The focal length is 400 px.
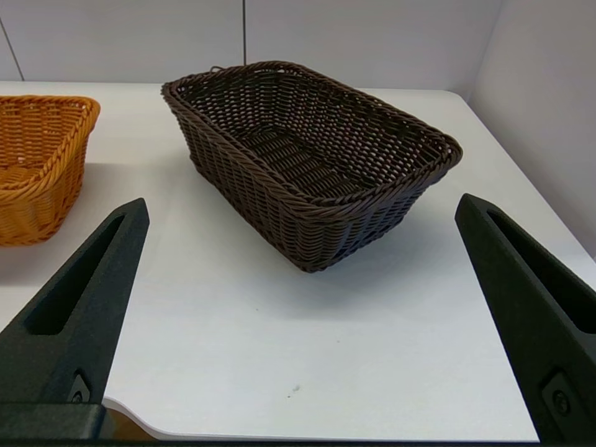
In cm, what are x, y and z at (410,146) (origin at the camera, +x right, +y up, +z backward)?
(11.7, 8.0, -43.2)

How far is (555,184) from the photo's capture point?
53.8 cm

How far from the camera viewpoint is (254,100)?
545 millimetres

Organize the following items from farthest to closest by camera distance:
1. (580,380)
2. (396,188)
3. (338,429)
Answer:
(396,188) > (338,429) > (580,380)

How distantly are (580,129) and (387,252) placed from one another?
11.64 inches

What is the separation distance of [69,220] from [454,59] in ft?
2.210

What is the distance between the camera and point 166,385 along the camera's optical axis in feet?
0.903

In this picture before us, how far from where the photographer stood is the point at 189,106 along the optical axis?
0.418 meters

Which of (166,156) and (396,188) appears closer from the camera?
(396,188)

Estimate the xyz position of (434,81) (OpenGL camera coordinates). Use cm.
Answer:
(24.9, 26.1, -75.6)

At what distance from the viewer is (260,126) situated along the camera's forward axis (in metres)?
0.568

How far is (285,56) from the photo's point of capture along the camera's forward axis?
0.710 meters

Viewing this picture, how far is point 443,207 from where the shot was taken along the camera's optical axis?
1.540ft

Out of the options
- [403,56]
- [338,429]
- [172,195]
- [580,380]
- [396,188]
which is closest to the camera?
[580,380]

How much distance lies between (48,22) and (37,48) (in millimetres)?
57

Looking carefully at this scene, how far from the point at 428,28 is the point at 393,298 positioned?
53.5 cm

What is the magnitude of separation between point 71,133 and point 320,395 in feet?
1.113

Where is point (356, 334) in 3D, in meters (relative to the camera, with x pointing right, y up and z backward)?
(0.046, -0.089, -0.323)

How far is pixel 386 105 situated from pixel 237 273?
25.1 cm

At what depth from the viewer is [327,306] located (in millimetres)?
343

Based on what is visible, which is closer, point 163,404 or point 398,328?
point 163,404

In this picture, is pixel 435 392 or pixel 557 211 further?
pixel 557 211

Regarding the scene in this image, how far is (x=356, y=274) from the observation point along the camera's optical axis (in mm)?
376
